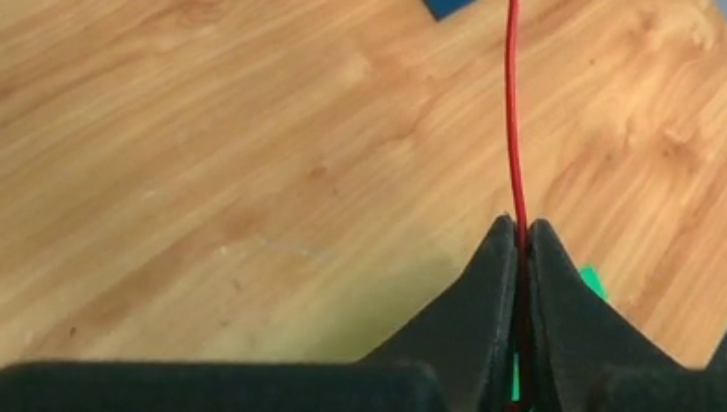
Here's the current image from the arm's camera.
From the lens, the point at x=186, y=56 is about 40 centimeters away.
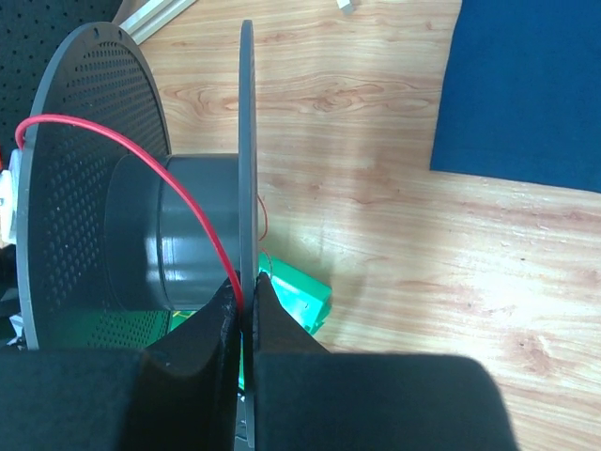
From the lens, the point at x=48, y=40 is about 46 centimeters away.
